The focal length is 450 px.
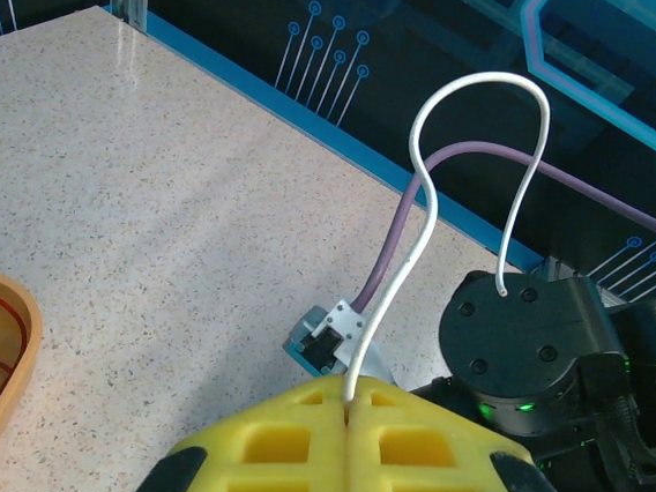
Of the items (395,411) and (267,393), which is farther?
(267,393)

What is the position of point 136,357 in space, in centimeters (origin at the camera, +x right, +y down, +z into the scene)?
(-15.6, 9.1, 37.2)

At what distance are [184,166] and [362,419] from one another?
0.482m

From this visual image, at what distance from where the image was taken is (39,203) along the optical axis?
1.387 feet

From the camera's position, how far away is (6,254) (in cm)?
38.5

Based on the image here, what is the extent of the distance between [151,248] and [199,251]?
0.044 metres

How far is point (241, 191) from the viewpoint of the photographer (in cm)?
51.8

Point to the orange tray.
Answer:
[19, 341]

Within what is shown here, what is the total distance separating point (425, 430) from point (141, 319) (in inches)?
14.50

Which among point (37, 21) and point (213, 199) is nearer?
point (213, 199)

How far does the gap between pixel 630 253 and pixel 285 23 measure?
1.843 ft

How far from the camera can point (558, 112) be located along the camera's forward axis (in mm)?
523

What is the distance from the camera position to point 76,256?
0.405 meters

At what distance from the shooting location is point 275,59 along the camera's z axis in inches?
25.35

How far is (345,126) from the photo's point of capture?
663mm

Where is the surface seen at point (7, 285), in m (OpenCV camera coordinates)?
(-0.216, 0.027, 0.306)

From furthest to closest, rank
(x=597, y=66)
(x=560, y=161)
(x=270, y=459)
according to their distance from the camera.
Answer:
(x=560, y=161) > (x=597, y=66) > (x=270, y=459)

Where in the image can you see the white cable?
[479, 75]

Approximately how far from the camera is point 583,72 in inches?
19.07
